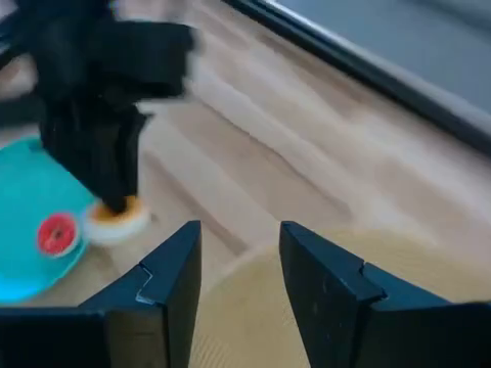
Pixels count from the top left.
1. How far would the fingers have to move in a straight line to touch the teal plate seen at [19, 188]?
39.9 cm
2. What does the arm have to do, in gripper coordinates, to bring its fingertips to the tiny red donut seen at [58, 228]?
Left: 18.3 cm, down: 12.0 cm, forward: 22.8 cm
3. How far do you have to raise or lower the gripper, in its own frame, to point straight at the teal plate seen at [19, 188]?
Down: 9.8 cm
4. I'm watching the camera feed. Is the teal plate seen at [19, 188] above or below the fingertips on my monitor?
Above
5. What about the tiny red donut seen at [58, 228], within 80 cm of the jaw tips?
Yes
